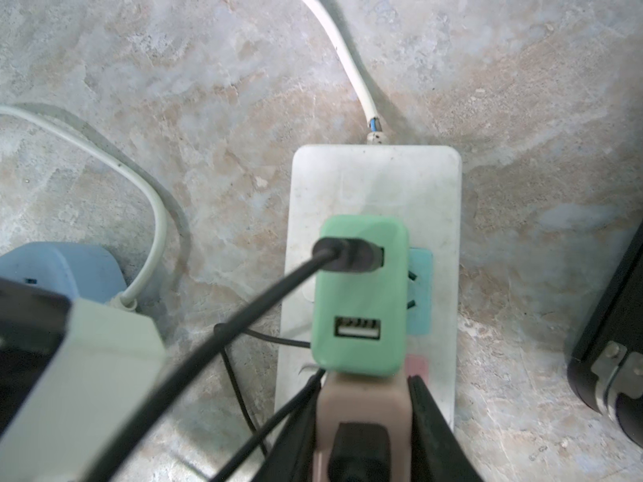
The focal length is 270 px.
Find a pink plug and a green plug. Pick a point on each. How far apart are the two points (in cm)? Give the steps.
Pink plug: at (359, 401), depth ~ 7.1 cm
Green plug: at (359, 291), depth ~ 7.2 cm
Offset in the image plane ~ 2.7 cm
Depth offset = 7.2 - 7.1 = 0.1 cm
Total distance = sqrt(offset in the image plane**2 + depth offset**2) = sqrt(2.7**2 + 0.1**2) = 2.7 cm
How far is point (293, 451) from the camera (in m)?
0.064
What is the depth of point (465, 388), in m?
0.138
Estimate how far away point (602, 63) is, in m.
0.145
